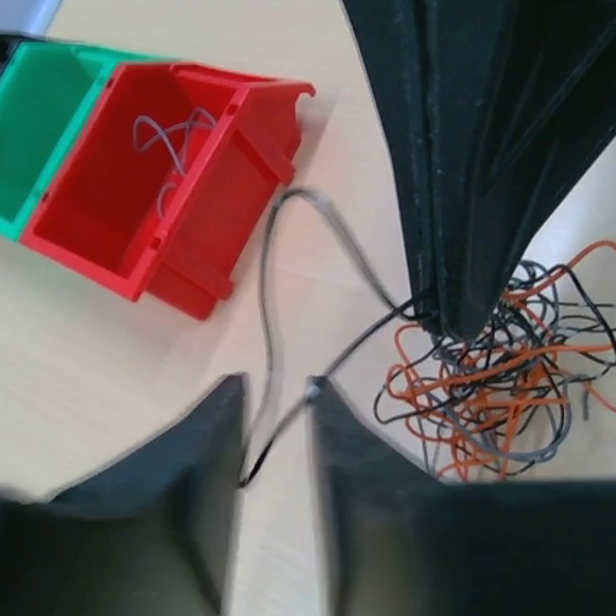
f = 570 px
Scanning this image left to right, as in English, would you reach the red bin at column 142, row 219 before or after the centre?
before

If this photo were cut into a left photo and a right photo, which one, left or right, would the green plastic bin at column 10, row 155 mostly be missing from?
right

